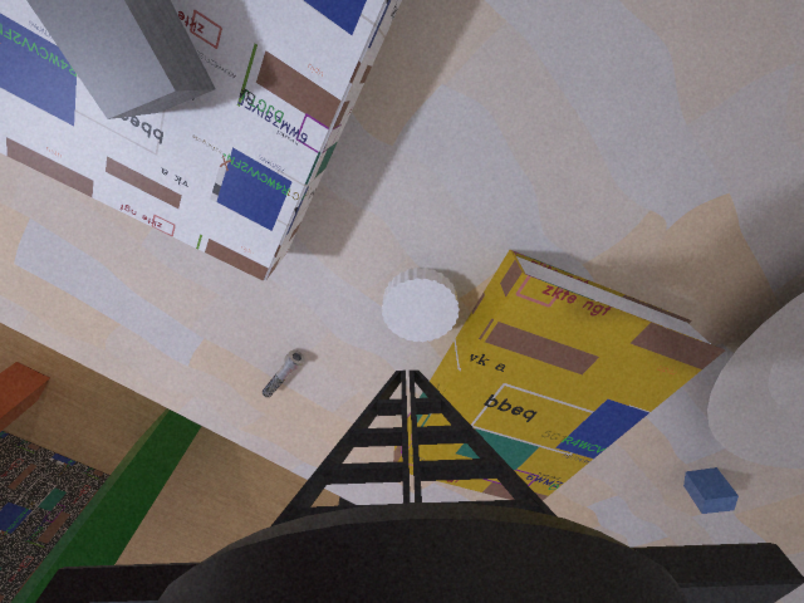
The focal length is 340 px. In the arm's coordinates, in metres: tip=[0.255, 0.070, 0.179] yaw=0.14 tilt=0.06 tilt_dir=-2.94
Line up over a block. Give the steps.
Block: pixel (127, 53)
Spot straight below the gripper: (412, 252)
Offset right in the picture ~ -0.078 m
Offset up in the picture ~ 0.091 m
Picture right, in the arm's axes = (cos(yaw), sin(yaw)) = (cos(0.14), sin(0.14)) = (0.990, 0.140)
Picture up, in the arm's axes = (-sin(yaw), cos(yaw)) = (-0.140, 0.990)
Move = offset right * picture right + offset up * picture up = -0.078 * (0.990, 0.140) + 0.091 * (-0.140, 0.990) = (-0.090, 0.079) m
Goal = tip + move = (0.255, 0.070) + (-0.090, 0.079) = (0.165, 0.149) m
Length of the move = sqrt((-0.090)**2 + 0.079**2) = 0.120 m
Lined up to begin with (within 0.02 m)? 0.120 >= 0.02, so no
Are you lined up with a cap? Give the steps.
Cap: pixel (420, 304)
Spot straight below the gripper: (412, 252)
Offset right in the picture ~ 0.004 m
Offset up in the picture ~ -0.027 m
Picture right, in the arm's axes = (cos(yaw), sin(yaw)) = (cos(0.14), sin(0.14)) = (0.990, 0.140)
Picture up, in the arm's axes = (-sin(yaw), cos(yaw)) = (-0.140, 0.990)
Move = offset right * picture right + offset up * picture up = 0.004 * (0.990, 0.140) + (-0.027) * (-0.140, 0.990) = (0.008, -0.026) m
Goal = tip + move = (0.255, 0.070) + (0.008, -0.026) = (0.263, 0.044) m
Length of the move = sqrt(0.008**2 + (-0.026)**2) = 0.027 m
Lined up (within 0.02 m)? 0.027 >= 0.02, so no
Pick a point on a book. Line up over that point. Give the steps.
Book: pixel (210, 143)
Spot straight below the gripper: (412, 252)
Offset right in the picture ~ -0.076 m
Offset up in the picture ~ 0.063 m
Picture right, in the arm's axes = (cos(yaw), sin(yaw)) = (cos(0.14), sin(0.14)) = (0.990, 0.140)
Picture up, in the arm's axes = (-sin(yaw), cos(yaw)) = (-0.140, 0.990)
Move = offset right * picture right + offset up * picture up = -0.076 * (0.990, 0.140) + 0.063 * (-0.140, 0.990) = (-0.084, 0.052) m
Goal = tip + move = (0.255, 0.070) + (-0.084, 0.052) = (0.171, 0.122) m
Length of the move = sqrt((-0.084)**2 + 0.052**2) = 0.099 m
Lined up to begin with (within 0.02 m)? 0.099 >= 0.02, so no
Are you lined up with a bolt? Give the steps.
Bolt: pixel (292, 363)
Spot straight below the gripper: (412, 252)
Offset right in the picture ~ -0.080 m
Offset up in the picture ~ -0.073 m
Picture right, in the arm's axes = (cos(yaw), sin(yaw)) = (cos(0.14), sin(0.14)) = (0.990, 0.140)
Picture up, in the arm's axes = (-sin(yaw), cos(yaw)) = (-0.140, 0.990)
Move = offset right * picture right + offset up * picture up = -0.080 * (0.990, 0.140) + (-0.073) * (-0.140, 0.990) = (-0.069, -0.083) m
Goal = tip + move = (0.255, 0.070) + (-0.069, -0.083) = (0.186, -0.013) m
Length of the move = sqrt((-0.069)**2 + (-0.083)**2) = 0.108 m
Lined up (within 0.02 m)? 0.108 >= 0.02, so no
